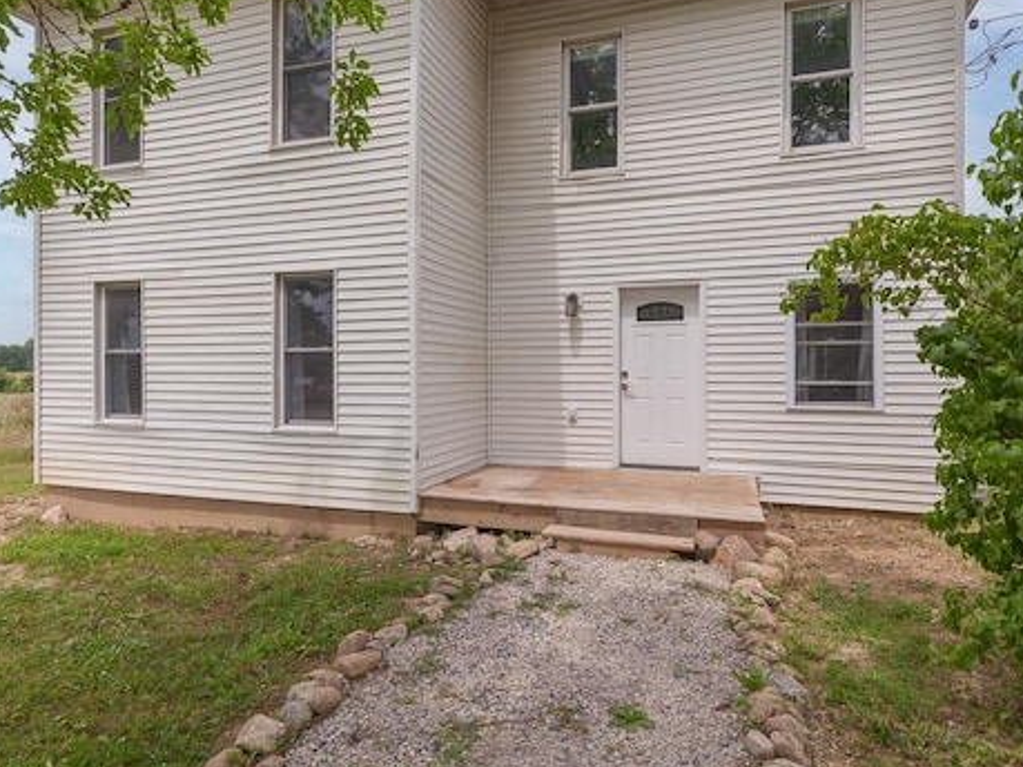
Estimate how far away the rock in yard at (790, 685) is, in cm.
280.9
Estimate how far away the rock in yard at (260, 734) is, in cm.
252.5
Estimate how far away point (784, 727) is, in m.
2.512
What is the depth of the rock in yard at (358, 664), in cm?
308.4
